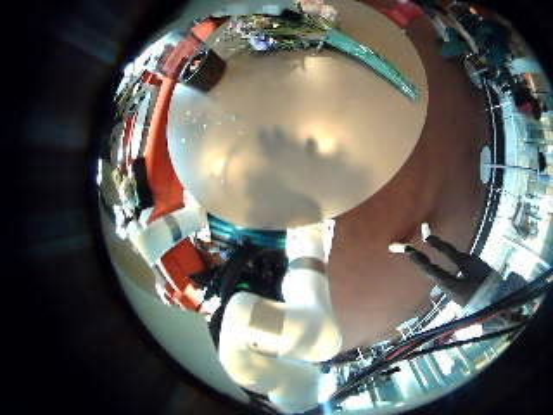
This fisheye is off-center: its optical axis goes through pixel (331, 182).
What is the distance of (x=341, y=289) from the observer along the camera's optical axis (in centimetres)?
128.7

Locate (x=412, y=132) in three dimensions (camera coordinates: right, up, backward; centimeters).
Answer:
(20.2, 12.7, -28.1)

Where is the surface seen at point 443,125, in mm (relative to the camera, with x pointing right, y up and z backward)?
(1271, 655, -1104)

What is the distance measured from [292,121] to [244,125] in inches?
4.71

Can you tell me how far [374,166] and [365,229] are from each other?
104.8 cm

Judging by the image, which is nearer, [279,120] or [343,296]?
[279,120]

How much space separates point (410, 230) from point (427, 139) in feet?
3.274

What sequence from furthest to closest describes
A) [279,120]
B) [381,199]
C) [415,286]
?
[415,286], [381,199], [279,120]

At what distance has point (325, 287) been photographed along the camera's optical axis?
0.198 metres

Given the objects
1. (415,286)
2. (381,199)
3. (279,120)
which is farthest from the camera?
(415,286)

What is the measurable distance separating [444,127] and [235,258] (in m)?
1.993

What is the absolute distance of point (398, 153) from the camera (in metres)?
0.286

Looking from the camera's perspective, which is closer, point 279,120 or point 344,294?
point 279,120

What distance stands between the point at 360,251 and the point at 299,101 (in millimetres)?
1364

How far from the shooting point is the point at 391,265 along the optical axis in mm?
1287

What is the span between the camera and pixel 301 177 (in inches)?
10.94

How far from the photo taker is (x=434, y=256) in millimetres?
1072

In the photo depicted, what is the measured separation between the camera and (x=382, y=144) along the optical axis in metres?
0.280

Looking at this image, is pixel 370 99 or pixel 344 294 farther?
pixel 344 294

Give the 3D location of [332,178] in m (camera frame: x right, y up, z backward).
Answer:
(0.001, 0.008, -0.283)

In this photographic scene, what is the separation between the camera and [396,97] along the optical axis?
0.265 m

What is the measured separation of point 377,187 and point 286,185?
0.692 ft

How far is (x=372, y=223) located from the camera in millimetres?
1186
